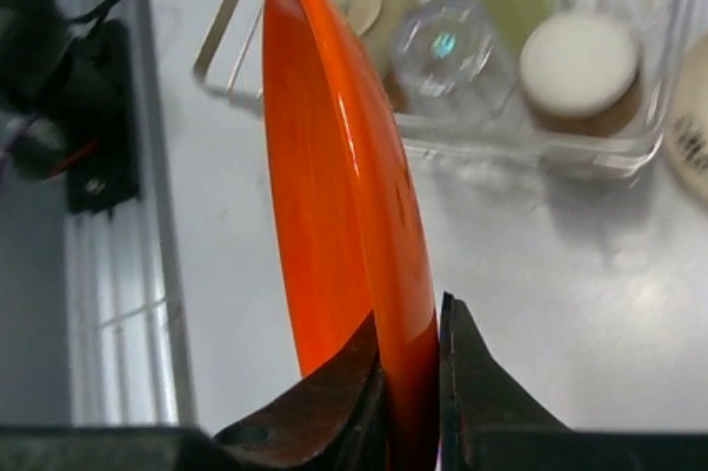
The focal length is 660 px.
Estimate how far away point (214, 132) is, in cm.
56.1
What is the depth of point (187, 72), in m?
0.594
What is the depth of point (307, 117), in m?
0.199
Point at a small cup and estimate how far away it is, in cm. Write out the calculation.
Pixel: (453, 69)
Opposite edges: (404, 88), (497, 41)
Size in the image = sqrt((497 - 404)^2 + (88 - 41)^2) = 104 px
True size: about 6.0 cm
Depth = focal length * true size / size in the image = 660 * 6.0 / 104 = 38.1 cm
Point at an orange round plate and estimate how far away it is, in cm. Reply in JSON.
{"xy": [324, 152], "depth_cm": 20.2}
